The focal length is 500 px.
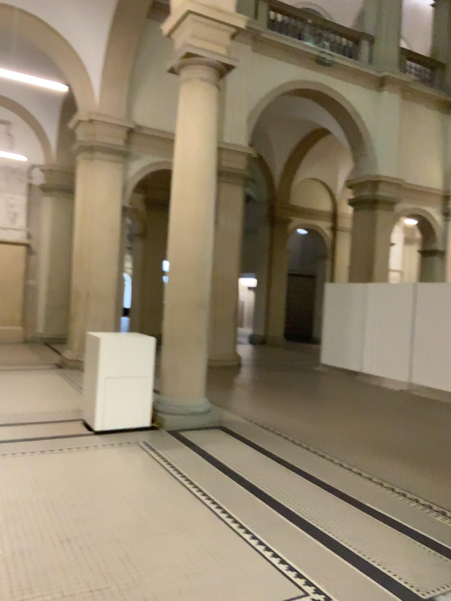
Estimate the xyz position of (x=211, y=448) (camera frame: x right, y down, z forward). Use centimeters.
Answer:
(-14, 141, 475)

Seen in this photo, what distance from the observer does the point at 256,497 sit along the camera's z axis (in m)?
3.70

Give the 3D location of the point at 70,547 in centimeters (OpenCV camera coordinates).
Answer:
(-89, 142, 288)

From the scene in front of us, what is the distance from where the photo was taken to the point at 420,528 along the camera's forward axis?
3.36 metres

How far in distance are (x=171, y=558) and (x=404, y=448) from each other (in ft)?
9.79

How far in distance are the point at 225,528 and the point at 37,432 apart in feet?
7.96

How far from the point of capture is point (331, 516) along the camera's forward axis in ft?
11.3

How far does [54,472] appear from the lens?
13.1ft

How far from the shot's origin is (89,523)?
3.17 meters

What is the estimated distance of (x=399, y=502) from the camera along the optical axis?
12.3 feet

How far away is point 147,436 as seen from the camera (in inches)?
197

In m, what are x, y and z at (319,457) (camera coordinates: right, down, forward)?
(0.86, 1.47, 4.66)

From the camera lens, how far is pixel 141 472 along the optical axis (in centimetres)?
409

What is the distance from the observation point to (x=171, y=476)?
4.02m
